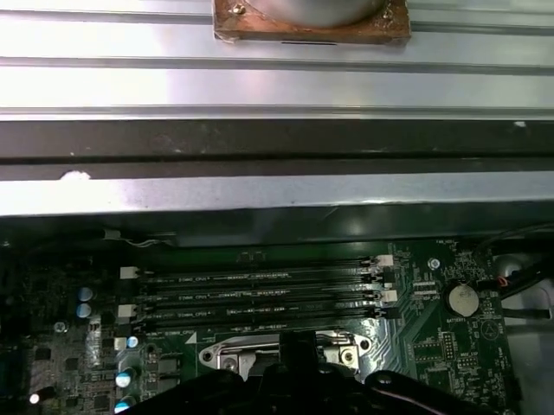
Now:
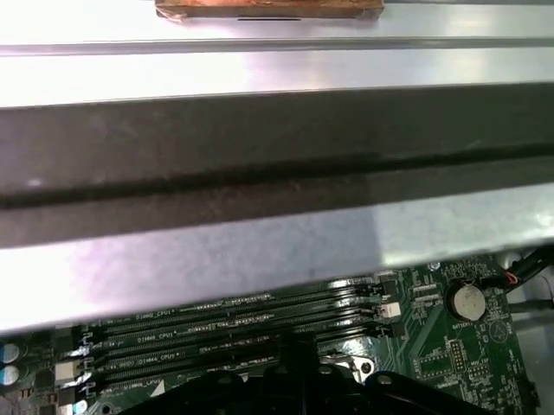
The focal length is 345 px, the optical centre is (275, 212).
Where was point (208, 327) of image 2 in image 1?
[235, 294]
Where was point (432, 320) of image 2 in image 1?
[428, 312]
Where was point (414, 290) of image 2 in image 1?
[414, 284]
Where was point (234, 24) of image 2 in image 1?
[278, 46]
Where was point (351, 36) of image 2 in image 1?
[379, 60]
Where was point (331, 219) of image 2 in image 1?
[304, 179]
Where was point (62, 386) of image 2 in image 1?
[121, 323]
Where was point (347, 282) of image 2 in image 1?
[355, 270]
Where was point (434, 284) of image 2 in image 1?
[433, 281]
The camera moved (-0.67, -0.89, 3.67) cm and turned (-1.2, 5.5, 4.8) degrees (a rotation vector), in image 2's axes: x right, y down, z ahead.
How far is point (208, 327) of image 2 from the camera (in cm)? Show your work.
In image 1: (235, 294)
Lens distortion: small
Corrected for the turn = (235, 294) rotated by (1.2, -5.5, -4.8) degrees = (208, 292)
Parallax in y = 292 - 327 = -35 px
Pixels from centre = 292 - 212 = 80 px
Depth = (focal length × move down - pixels from centre × move ahead) / parallax = (345 × (-0.89) - 80 × 3.67) / (-35) = (-307.05 - 293.6) / (-35) = -600.65 / (-35) = 17.2 cm
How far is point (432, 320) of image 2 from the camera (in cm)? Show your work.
In image 1: (428, 312)
Lens distortion: small
Corrected for the turn = (428, 312) rotated by (1.2, -5.5, -4.8) degrees = (396, 289)
Parallax in x = 396 - 432 = -36 px
Pixels from centre = 396 - 275 = 121 px
Depth = (focal length × move right - pixels from centre × move ahead) / parallax = (345 × (-0.67) - 121 × 3.67) / (-36) = (-231.15 - 444.07) / (-36) = -675.22 / (-36) = 18.8 cm
